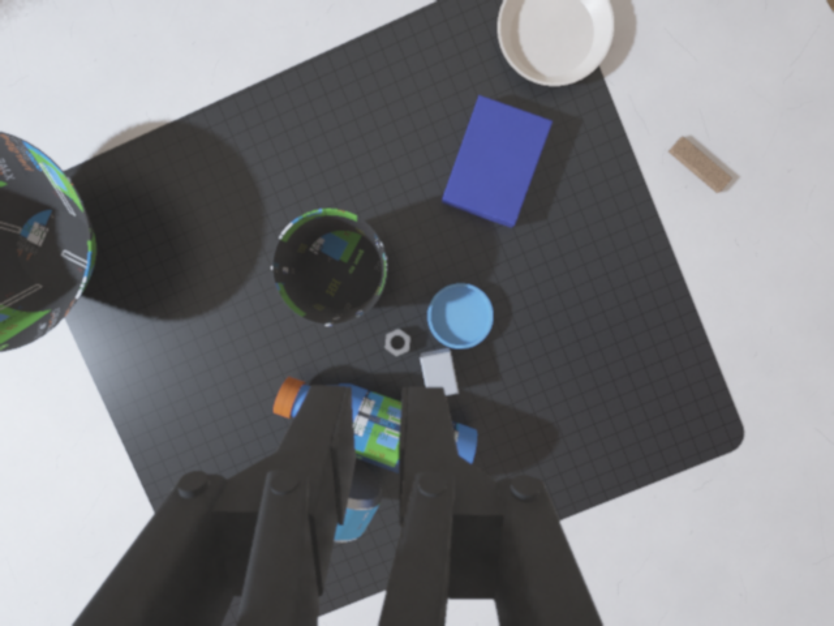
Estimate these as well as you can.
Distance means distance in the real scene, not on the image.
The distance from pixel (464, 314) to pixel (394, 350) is 2.5in.
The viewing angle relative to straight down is 3°.
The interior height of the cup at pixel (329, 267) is 2.2in.
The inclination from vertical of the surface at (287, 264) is 8°.
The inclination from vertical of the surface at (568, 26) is 90°.
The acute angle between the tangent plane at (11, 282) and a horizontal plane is 56°.
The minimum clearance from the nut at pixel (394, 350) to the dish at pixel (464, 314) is 0.7in.
